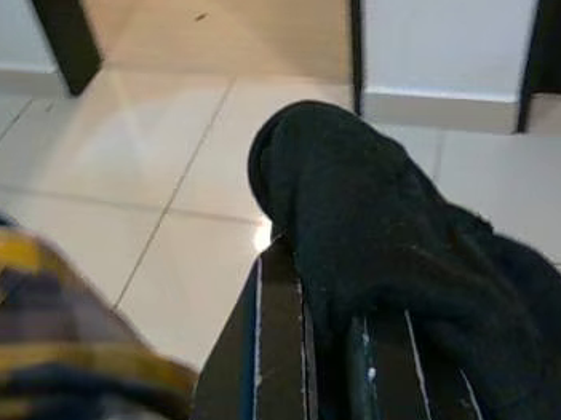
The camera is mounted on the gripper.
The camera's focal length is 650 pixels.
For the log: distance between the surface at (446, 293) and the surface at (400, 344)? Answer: 0.9 centimeters
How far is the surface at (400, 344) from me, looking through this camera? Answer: 7.3 centimeters
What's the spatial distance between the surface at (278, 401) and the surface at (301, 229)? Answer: 2.9 centimeters
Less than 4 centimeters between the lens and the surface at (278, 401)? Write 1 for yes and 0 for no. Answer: 0
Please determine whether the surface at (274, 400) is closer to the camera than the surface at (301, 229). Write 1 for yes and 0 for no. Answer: 1
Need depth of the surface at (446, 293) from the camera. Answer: 7.8 centimeters
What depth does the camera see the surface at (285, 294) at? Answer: 7.9 centimeters
